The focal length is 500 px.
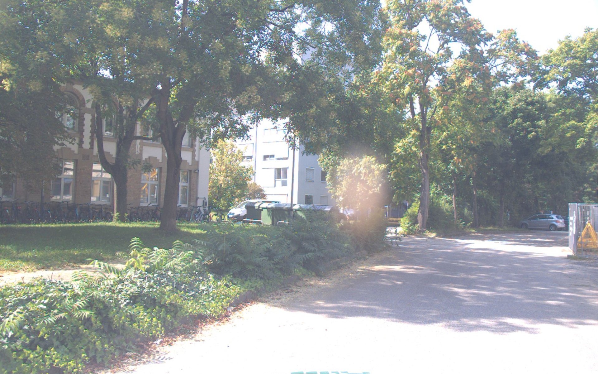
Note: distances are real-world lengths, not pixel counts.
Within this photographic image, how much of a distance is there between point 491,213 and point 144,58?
44.2 m

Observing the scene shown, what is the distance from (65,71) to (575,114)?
89.4ft

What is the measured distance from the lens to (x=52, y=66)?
8.28 metres

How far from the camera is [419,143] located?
92.8 ft

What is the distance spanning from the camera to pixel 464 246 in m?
21.8

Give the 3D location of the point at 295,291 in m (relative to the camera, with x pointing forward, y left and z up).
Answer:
(8.51, 0.14, -1.74)

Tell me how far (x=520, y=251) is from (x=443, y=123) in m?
7.89

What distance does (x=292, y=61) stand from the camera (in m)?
11.5

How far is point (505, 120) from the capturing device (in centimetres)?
3625

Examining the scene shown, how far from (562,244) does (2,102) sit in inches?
952

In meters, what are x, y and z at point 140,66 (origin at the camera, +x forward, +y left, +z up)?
(8.48, 2.76, 1.89)

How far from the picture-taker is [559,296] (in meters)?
9.58

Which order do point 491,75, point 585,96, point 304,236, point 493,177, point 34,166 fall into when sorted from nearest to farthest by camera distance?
point 304,236
point 34,166
point 585,96
point 491,75
point 493,177

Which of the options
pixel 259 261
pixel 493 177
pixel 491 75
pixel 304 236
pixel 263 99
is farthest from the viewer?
pixel 493 177

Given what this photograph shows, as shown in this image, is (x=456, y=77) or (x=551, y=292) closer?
(x=551, y=292)

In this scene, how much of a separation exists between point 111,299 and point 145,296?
0.54 m

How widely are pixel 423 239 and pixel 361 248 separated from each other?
439 inches

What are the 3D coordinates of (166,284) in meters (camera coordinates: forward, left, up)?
(5.90, 1.61, -1.12)

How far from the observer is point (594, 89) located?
2559 cm

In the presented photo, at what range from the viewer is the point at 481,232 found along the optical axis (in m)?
33.4

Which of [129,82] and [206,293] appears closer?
[206,293]

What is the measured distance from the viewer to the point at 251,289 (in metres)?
7.54

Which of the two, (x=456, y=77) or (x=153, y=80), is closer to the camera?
(x=153, y=80)
